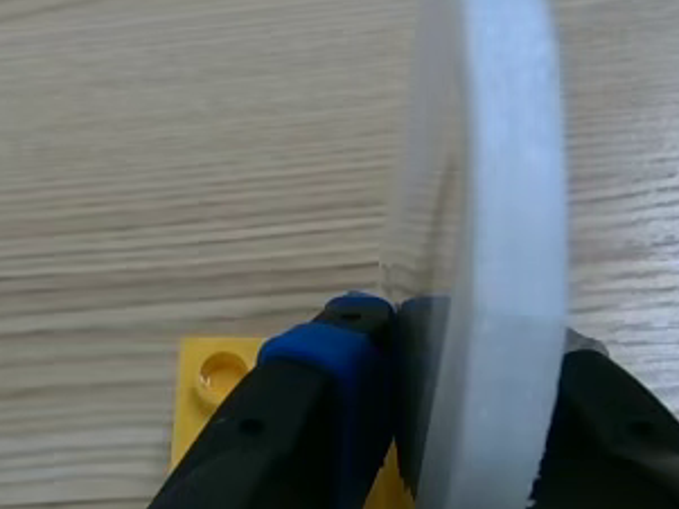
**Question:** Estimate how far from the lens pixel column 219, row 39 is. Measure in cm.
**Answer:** Pixel column 219, row 39 sits about 20 cm away.

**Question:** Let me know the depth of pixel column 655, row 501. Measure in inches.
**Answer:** Roughly 4 in.

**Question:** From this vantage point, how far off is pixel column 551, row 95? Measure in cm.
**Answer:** It's 10 cm away.

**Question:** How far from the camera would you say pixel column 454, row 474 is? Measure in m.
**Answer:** The depth is 0.10 m.

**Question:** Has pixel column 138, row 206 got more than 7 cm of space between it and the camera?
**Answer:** yes

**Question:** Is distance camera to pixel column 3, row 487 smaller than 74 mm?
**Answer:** no

